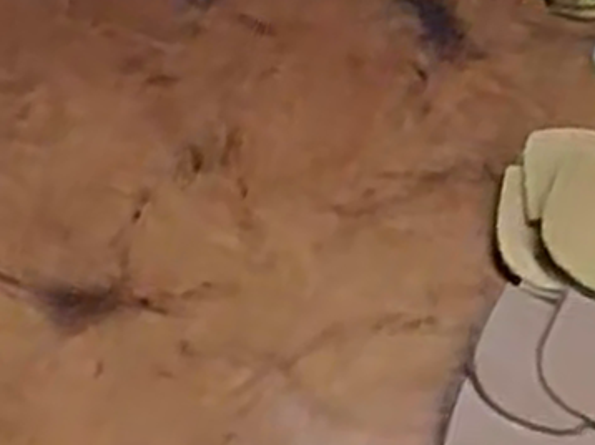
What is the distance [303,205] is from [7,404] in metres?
0.144

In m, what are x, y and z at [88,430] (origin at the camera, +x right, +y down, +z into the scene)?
(-0.075, 0.075, 0.469)

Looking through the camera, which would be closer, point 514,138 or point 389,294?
point 389,294

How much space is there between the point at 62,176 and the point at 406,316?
15.9 cm

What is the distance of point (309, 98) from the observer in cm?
58.1

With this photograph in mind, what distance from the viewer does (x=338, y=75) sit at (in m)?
0.590

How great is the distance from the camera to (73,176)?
0.548m

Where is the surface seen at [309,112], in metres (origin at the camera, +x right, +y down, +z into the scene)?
(0.006, -0.049, 0.575)

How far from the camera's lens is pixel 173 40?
60.2cm

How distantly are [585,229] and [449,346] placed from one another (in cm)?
7.3

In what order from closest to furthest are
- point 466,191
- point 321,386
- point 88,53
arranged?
point 321,386 < point 466,191 < point 88,53

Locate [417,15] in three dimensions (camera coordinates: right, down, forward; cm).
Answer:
(5.6, -9.7, 60.6)

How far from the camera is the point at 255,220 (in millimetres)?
531

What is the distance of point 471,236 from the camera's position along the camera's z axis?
0.518 meters

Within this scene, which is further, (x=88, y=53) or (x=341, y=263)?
(x=88, y=53)

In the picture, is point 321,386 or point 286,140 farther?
point 286,140

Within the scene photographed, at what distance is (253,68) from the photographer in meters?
0.593

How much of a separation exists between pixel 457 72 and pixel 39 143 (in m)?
0.186

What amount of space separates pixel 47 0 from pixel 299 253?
200 mm

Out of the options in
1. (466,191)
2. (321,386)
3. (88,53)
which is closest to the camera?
(321,386)

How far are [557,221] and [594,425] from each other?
8.9cm

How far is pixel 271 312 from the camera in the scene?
50.1 centimetres

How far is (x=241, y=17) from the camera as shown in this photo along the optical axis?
0.602 meters
